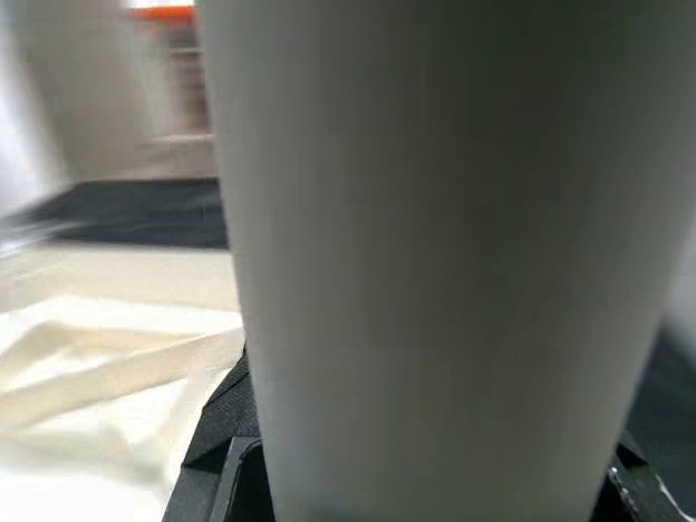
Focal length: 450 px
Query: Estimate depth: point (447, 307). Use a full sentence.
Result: Point (447, 307) is at a depth of 4.8 centimeters.
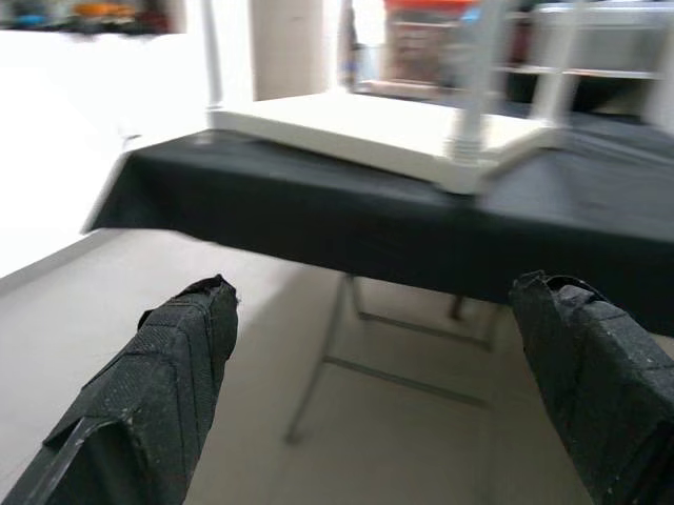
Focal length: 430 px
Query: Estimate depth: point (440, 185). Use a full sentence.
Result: Point (440, 185) is at a depth of 44.9 centimeters.
